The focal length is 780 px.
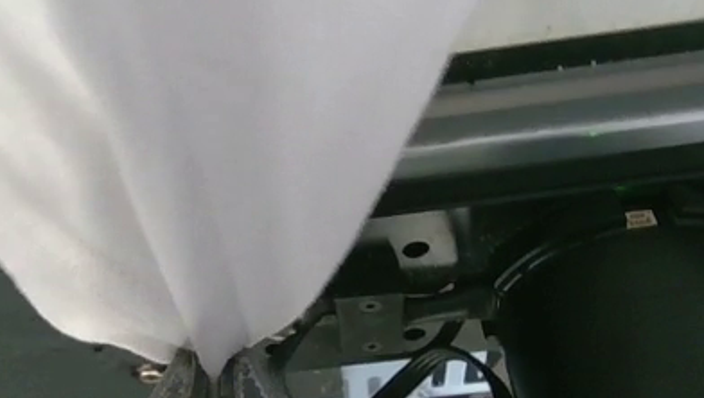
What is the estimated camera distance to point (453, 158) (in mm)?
187

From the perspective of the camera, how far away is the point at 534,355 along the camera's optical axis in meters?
0.19

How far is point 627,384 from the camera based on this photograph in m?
0.17

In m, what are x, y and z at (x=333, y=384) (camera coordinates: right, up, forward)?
(-0.007, -0.063, 0.260)

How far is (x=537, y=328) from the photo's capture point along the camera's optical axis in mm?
190

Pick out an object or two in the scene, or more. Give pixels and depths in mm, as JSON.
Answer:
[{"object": "white t-shirt", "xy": [194, 47], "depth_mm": 147}]

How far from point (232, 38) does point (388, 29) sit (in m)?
0.03

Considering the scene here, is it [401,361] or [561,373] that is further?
[401,361]

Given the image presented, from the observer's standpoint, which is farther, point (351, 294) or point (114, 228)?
point (351, 294)

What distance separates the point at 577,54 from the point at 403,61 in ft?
0.13

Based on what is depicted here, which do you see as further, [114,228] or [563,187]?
[563,187]

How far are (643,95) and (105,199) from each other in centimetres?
12.0

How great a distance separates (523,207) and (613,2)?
0.06 m

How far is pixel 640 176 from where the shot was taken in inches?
7.71

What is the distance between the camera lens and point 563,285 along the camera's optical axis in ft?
0.62

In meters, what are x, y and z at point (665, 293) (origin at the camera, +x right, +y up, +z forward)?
(0.067, -0.021, 0.178)

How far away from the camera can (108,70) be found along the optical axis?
0.14 meters

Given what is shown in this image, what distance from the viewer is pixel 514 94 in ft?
0.58
